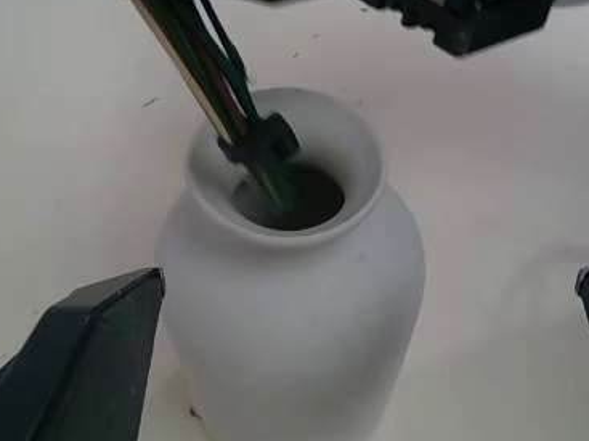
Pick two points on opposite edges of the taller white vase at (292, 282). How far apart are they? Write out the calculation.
Actual size ≈ 7.2 cm
Endpoints: (159, 238), (415, 323)
Size in pixels = √((415 - 159)² + (323 - 238)²) = 270 px
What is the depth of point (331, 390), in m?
0.170
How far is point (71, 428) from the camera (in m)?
0.066
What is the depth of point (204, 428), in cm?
25.1
